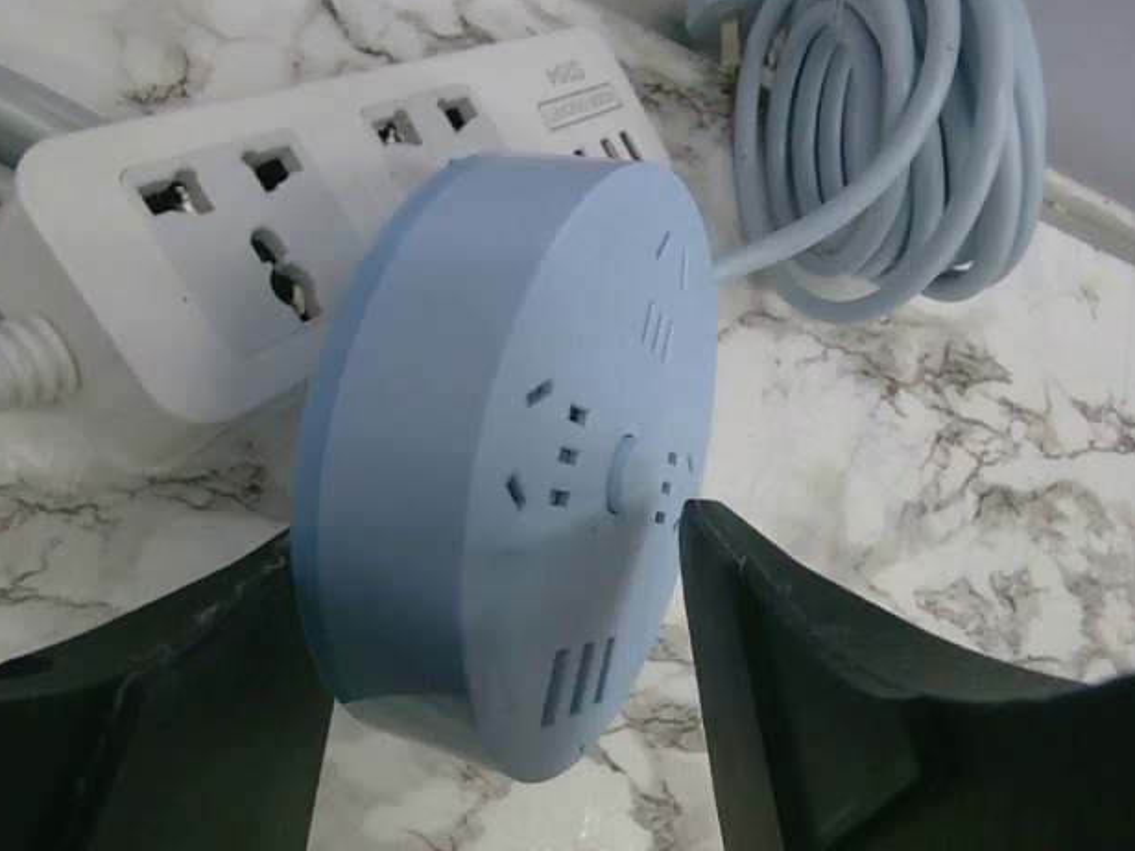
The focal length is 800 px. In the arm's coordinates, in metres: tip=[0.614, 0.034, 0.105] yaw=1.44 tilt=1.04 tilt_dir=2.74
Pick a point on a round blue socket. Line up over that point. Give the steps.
Round blue socket: pixel (508, 403)
Where the gripper would land: (524, 518)
Error right in the picture ~ -0.023 m
Error up in the picture ~ 0.015 m
Picture right, in the arm's axes = (cos(yaw), sin(yaw)) = (cos(1.44), sin(1.44)) = (0.130, 0.991)
Picture up, in the arm's axes = (-sin(yaw), cos(yaw)) = (-0.991, 0.130)
Move = error right * picture right + error up * picture up = -0.023 * (0.130, 0.991) + 0.015 * (-0.991, 0.130) = (-0.018, -0.021) m
New position = tip + move = (0.614, 0.034) + (-0.018, -0.021) = (0.596, 0.013) m
Length of the move = sqrt((-0.018)**2 + (-0.021)**2) = 0.028 m
Already lined up (within 0.02 m)? 0.028 >= 0.02, so no
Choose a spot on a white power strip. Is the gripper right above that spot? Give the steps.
White power strip: pixel (194, 218)
Where the gripper would land: (524, 518)
Error right in the picture ~ -0.059 m
Error up in the picture ~ 0.048 m
Picture right, in the arm's axes = (cos(yaw), sin(yaw)) = (cos(1.44), sin(1.44)) = (0.130, 0.991)
Picture up, in the arm's axes = (-sin(yaw), cos(yaw)) = (-0.991, 0.130)
Move = error right * picture right + error up * picture up = -0.059 * (0.130, 0.991) + 0.048 * (-0.991, 0.130) = (-0.055, -0.052) m
New position = tip + move = (0.614, 0.034) + (-0.055, -0.052) = (0.559, -0.018) m
Length of the move = sqrt((-0.055)**2 + (-0.052)**2) = 0.076 m
Lined up (within 0.02 m)? 0.076 >= 0.02, so no
